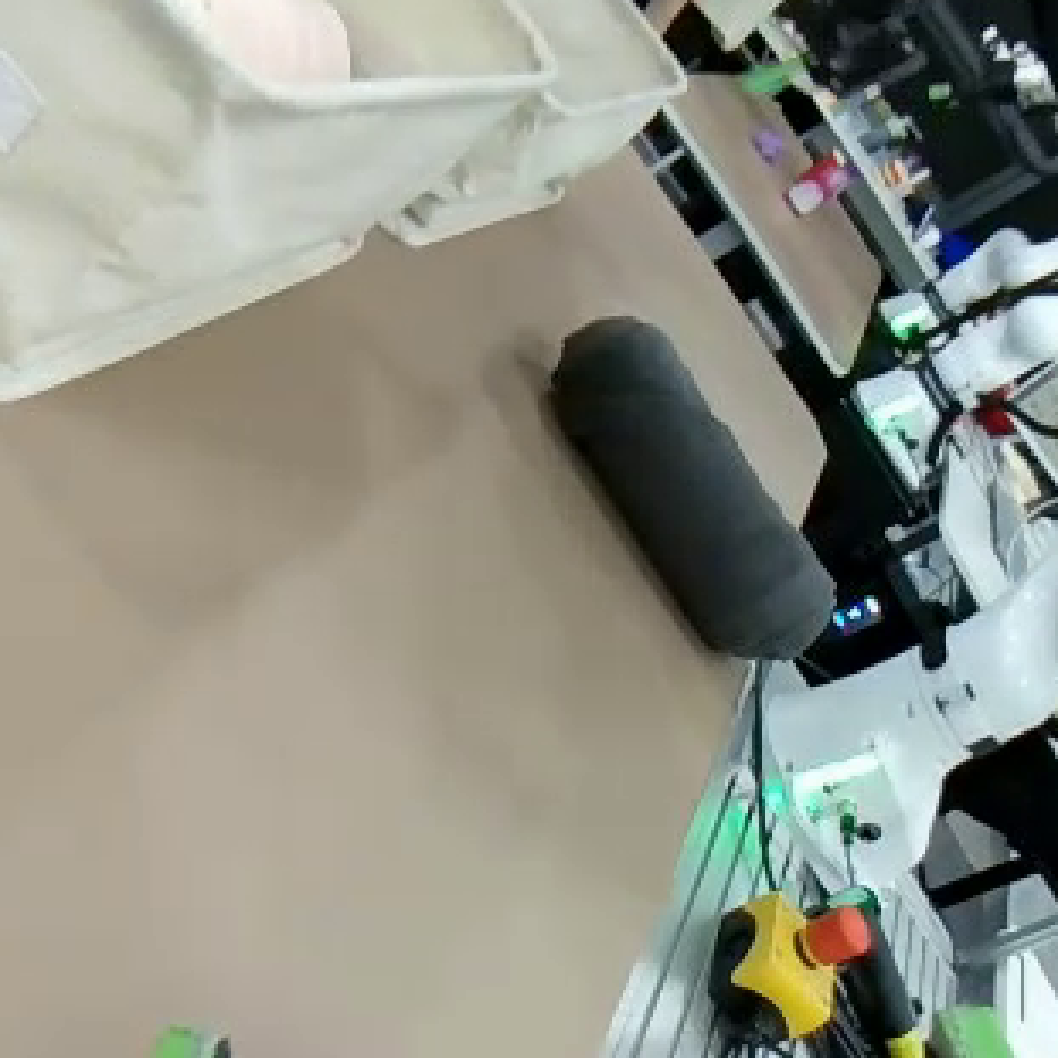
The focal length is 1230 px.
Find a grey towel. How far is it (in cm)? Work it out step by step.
Location: (695, 488)
Edges: (573, 331), (797, 656)
Size in the image = √((797 - 573)² + (656 - 331)²) = 395 px
Real size ≈ 21.8 cm
Distance from the camera = focal length · real size / size in the image = 1230 · 21.8 / 395 = 67.9 cm
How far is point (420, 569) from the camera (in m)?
0.496
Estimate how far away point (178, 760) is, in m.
0.352
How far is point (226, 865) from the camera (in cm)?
34.9
